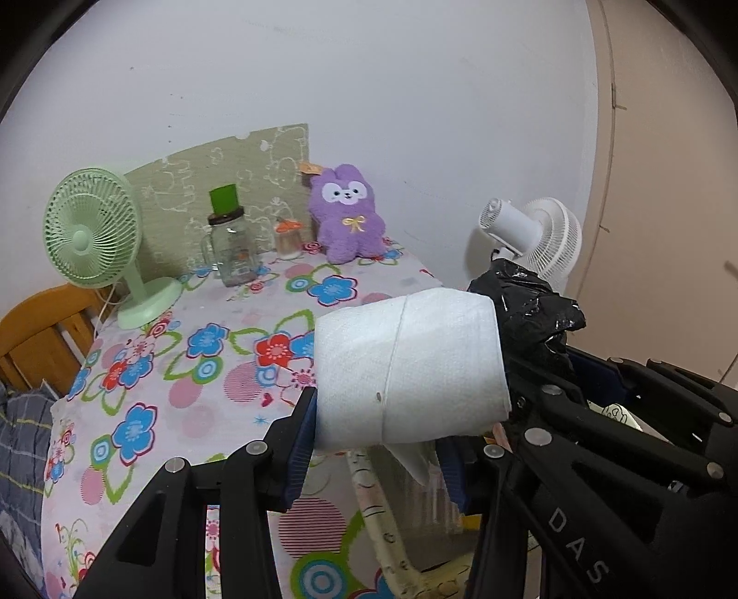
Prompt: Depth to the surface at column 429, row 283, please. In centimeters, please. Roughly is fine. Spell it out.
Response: Forty-eight centimetres

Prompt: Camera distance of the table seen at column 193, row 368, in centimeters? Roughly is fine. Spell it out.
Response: Thirty-three centimetres

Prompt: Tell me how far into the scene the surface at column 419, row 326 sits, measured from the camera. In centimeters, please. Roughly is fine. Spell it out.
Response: Ten centimetres

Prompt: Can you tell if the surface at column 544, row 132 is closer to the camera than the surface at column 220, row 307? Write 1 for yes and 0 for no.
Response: 0

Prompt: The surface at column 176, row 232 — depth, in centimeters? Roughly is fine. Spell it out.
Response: Fifty-one centimetres

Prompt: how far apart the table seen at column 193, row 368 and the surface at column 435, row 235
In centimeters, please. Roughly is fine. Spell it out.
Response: Sixty-eight centimetres

